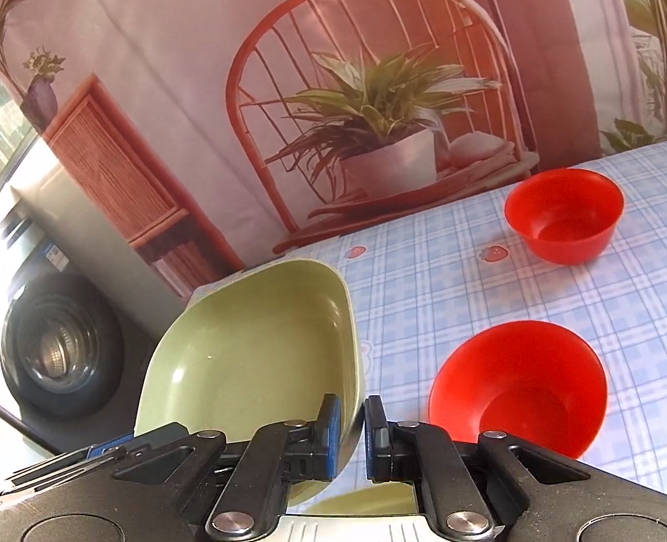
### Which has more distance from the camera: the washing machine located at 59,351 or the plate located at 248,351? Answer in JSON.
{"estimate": "washing machine"}

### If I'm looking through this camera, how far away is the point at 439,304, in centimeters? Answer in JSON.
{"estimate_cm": 36.8}

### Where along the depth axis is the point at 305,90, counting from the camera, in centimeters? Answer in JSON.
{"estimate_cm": 50.4}

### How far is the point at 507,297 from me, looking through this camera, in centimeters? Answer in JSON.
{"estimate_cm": 33.2}

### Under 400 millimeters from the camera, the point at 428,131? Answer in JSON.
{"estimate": false}

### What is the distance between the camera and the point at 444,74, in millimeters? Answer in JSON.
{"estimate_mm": 472}

